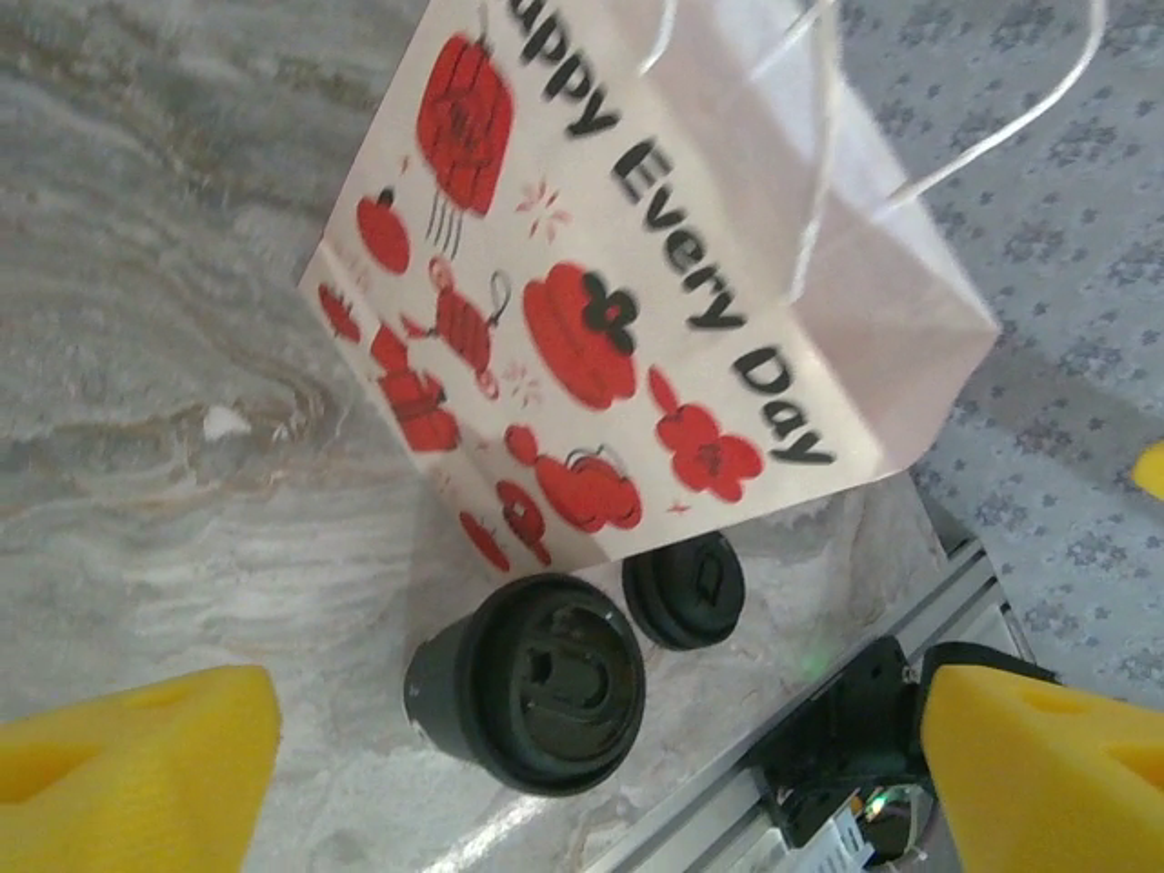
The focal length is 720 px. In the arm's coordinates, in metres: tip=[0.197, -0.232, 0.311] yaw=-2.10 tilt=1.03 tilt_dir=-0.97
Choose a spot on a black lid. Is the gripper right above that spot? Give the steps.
Black lid: pixel (528, 681)
Where the gripper would land: (223, 750)
Gap right in the image ≈ 0.084 m
Gap up in the image ≈ 0.024 m
Image right, in the arm's axes = (cos(yaw), sin(yaw)) = (cos(-2.10), sin(-2.10)) = (-0.505, -0.863)
Image up, in the arm's axes = (-sin(yaw), cos(yaw)) = (0.863, -0.505)
Move = gap right · image right + gap up · image up = 0.084 · (-0.505, -0.863) + 0.024 · (0.863, -0.505) = (-0.022, -0.085) m
New position = tip + move = (0.197, -0.232) + (-0.022, -0.085) = (0.175, -0.317) m
Distance to move = √((-0.022)² + (-0.085)²) = 0.088 m
Lined up (within 0.02 m)? 0.088 ≥ 0.02, so no
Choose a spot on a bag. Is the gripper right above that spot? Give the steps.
Bag: pixel (637, 273)
Where the gripper would land: (223, 750)
Gap right in the image ≈ 0.061 m
Gap up in the image ≈ 0.139 m
Image right, in the arm's axes = (cos(yaw), sin(yaw)) = (cos(-2.10), sin(-2.10)) = (-0.505, -0.863)
Image up, in the arm's axes = (-sin(yaw), cos(yaw)) = (0.863, -0.505)
Move = gap right · image right + gap up · image up = 0.061 · (-0.505, -0.863) + 0.139 · (0.863, -0.505) = (0.089, -0.123) m
New position = tip + move = (0.197, -0.232) + (0.089, -0.123) = (0.286, -0.355) m
Distance to move = √(0.089² + (-0.123)²) = 0.152 m
Lined up (within 0.02 m)? 0.152 ≥ 0.02, so no
